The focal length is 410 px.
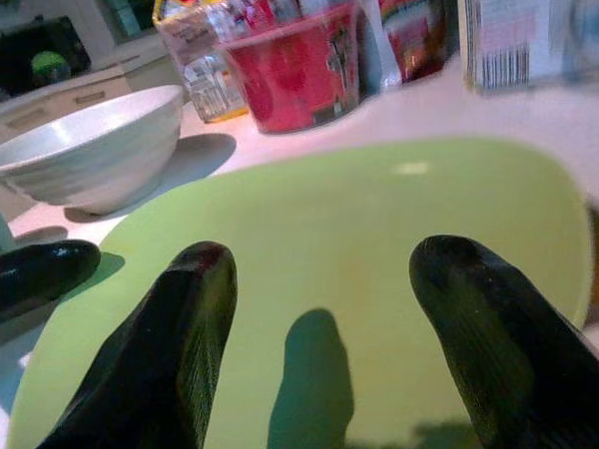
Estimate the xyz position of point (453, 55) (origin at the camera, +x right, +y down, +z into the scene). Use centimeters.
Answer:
(15.5, -17.0, 40.2)

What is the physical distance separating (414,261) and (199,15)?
0.40m

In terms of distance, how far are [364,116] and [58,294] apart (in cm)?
25.8

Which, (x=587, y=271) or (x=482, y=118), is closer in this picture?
(x=587, y=271)

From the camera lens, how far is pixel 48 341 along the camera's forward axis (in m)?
0.17

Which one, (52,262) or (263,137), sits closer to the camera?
(52,262)

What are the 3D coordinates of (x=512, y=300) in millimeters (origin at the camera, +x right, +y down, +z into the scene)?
(36, 13, 68)

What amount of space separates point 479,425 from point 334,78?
11.80 inches

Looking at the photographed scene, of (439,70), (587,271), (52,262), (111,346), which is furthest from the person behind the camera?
(439,70)

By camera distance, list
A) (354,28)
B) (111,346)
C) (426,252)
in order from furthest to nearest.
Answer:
(354,28), (426,252), (111,346)

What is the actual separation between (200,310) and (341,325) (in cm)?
7.5

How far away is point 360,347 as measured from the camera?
12.6cm

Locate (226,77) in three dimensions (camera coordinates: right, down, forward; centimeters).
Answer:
(-7.9, -15.9, 43.3)

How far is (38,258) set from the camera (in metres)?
0.19

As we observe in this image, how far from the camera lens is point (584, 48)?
263 millimetres

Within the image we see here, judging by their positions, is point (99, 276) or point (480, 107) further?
point (480, 107)

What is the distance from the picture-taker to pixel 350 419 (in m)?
0.11

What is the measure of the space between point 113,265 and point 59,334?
1.93 inches

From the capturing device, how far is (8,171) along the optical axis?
24.8cm

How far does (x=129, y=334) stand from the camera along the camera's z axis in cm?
6.6

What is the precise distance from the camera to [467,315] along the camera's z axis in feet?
0.25

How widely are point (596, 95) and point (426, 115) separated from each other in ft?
0.34

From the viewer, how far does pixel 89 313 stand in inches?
7.22
